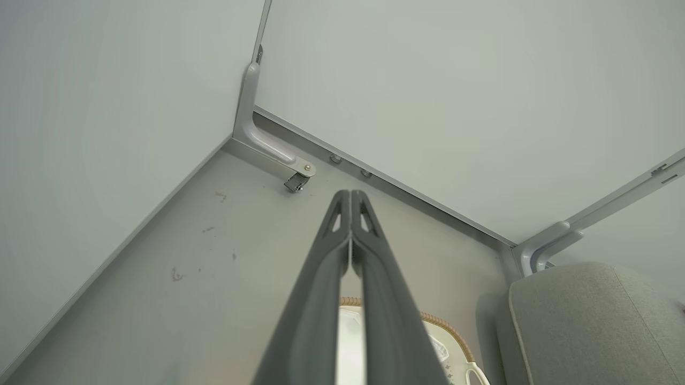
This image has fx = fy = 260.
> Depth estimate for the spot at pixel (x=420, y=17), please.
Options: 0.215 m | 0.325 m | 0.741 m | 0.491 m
0.491 m
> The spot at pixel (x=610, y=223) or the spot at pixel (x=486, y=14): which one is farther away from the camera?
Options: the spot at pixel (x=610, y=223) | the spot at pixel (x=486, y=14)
the spot at pixel (x=610, y=223)
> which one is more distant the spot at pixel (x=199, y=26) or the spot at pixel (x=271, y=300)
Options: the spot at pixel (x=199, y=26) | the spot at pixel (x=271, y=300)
the spot at pixel (x=271, y=300)
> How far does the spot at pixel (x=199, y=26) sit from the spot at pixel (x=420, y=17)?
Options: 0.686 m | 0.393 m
0.393 m
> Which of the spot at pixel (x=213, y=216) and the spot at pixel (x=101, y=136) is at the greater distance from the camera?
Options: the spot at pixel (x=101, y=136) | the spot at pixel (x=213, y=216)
the spot at pixel (x=213, y=216)
